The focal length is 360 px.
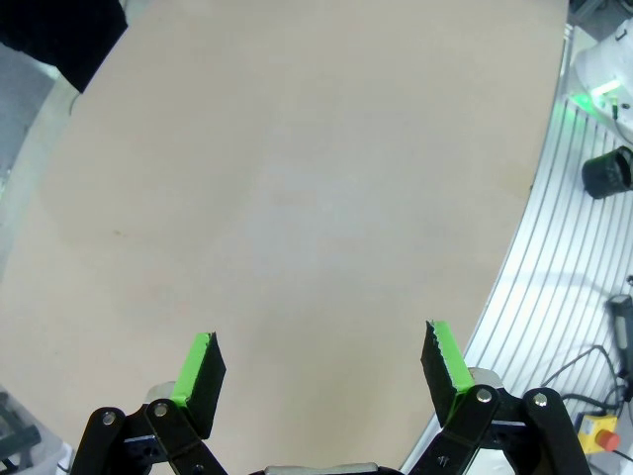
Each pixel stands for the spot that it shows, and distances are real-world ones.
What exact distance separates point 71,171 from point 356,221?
15.11 inches

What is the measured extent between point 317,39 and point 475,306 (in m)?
0.388

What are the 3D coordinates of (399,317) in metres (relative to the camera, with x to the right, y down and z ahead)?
(0.093, 0.084, 0.391)

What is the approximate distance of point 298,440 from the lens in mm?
379

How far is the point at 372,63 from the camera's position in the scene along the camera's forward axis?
0.414 meters

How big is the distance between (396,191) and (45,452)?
6.249ft

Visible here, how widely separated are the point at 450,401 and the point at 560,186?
0.630m

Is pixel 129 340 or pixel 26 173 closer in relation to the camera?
pixel 129 340

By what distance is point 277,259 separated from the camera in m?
0.396

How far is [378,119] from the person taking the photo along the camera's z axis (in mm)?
408

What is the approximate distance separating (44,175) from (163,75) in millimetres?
225

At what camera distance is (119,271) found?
39.3 cm

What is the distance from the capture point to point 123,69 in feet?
1.352

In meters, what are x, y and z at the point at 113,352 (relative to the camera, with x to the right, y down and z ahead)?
(-0.255, 0.138, 0.385)

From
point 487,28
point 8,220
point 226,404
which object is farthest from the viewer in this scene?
point 8,220

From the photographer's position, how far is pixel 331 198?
401 mm

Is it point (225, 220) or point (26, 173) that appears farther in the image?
point (26, 173)

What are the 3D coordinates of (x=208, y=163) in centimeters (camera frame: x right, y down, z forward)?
(-12.8, -9.3, 40.3)

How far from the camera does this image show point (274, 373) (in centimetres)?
38.6

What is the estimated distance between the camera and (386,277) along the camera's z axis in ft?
1.295

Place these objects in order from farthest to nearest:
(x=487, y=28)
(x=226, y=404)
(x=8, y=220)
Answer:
(x=8, y=220) → (x=487, y=28) → (x=226, y=404)

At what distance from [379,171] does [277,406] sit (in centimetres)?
29.5

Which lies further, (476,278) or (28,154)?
(28,154)
